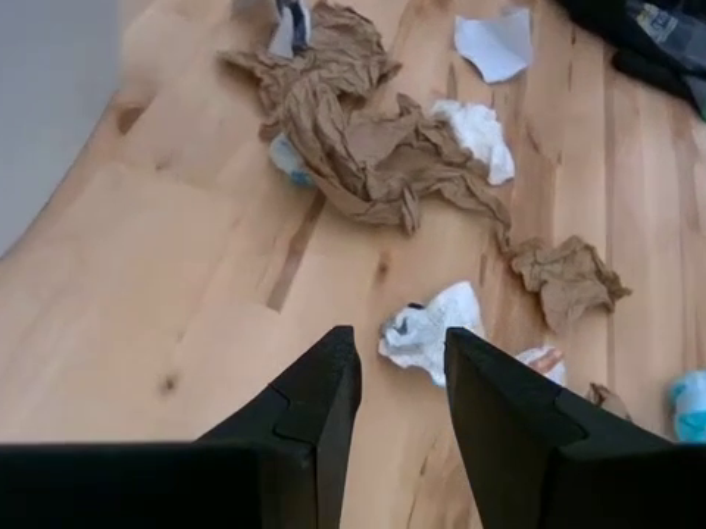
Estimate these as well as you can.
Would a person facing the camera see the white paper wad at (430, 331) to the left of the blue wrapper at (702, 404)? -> No.
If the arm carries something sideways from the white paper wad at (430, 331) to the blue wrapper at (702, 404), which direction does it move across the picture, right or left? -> Right.
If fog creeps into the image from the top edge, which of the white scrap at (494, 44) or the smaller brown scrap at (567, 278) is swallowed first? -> The white scrap.
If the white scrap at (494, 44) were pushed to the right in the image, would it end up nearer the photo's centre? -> No.
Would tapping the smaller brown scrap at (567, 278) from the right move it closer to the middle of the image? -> Yes.
